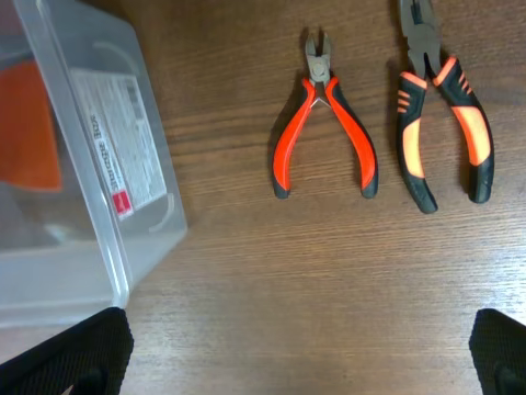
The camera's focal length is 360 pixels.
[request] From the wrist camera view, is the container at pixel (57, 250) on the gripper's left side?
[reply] Yes.
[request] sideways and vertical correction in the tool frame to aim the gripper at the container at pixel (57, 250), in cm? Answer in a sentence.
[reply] Aligning the claw with the container at pixel (57, 250) in the end effector's frame takes 22.0 centimetres left and 10.5 centimetres down.
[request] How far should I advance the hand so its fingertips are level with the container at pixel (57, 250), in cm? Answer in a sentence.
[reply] The approach depth from the fingertips to the container at pixel (57, 250) is about 19.6 centimetres.
